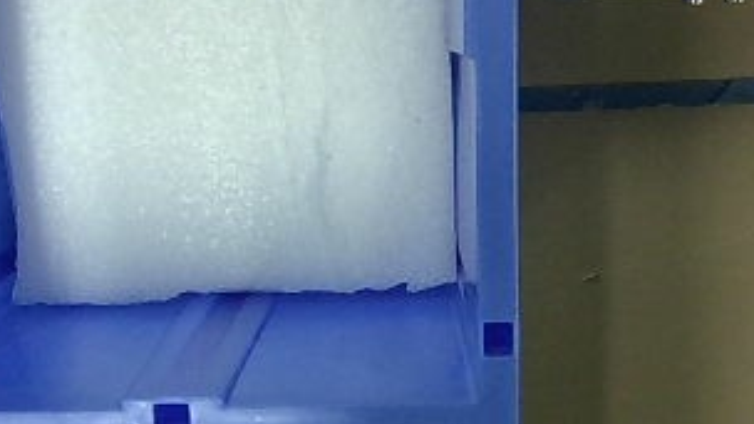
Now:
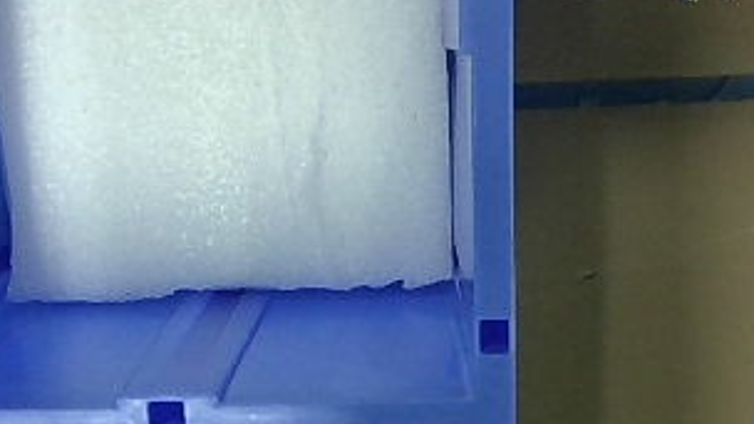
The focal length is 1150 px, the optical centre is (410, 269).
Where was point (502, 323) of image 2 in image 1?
[506, 326]
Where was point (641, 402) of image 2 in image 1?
[644, 405]
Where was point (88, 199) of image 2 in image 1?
[92, 202]
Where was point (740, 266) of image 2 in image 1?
[743, 269]
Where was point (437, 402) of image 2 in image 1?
[441, 405]
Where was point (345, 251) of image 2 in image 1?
[349, 254]
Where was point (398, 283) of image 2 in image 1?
[401, 286]
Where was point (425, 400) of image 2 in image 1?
[429, 402]
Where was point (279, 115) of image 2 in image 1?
[283, 118]
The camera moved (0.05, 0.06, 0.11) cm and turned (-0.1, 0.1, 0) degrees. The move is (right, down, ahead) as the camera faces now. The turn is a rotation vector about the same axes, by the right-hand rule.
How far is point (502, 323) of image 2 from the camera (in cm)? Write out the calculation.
Same point in image 1: (506, 326)
Lens distortion: small
With the camera's turn undone = (506, 326) rotated by (0.1, -0.1, 0) degrees = (504, 324)
Parallax in x = 504 - 502 = 2 px, too small to triangulate
Depth ≈ 32.9 cm
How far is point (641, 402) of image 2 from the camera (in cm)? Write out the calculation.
Same point in image 1: (644, 405)
Lens distortion: small
With the camera's turn undone = (644, 405) rotated by (0.1, -0.1, 0) degrees = (642, 403)
Parallax in x = 642 - 641 = 1 px, too small to triangulate
Depth ≈ 48.3 cm
